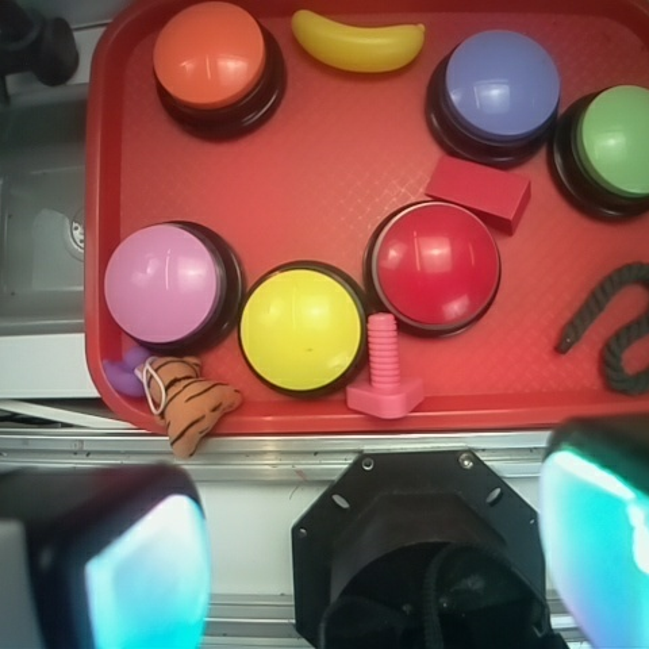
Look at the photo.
the red tray @ (334, 162) ↔ the yellow button @ (302, 326) distance: 11cm
true width of the yellow button: 8cm
depth of the yellow button: 26cm
